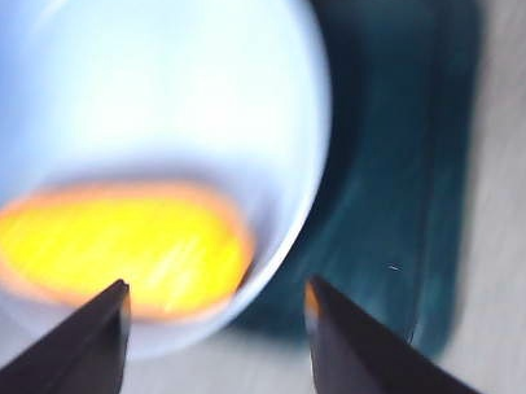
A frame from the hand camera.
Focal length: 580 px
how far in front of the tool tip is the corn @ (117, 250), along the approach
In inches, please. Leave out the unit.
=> 3.7
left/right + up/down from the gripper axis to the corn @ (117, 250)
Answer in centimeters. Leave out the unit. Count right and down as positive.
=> (-3.9, 4.4)
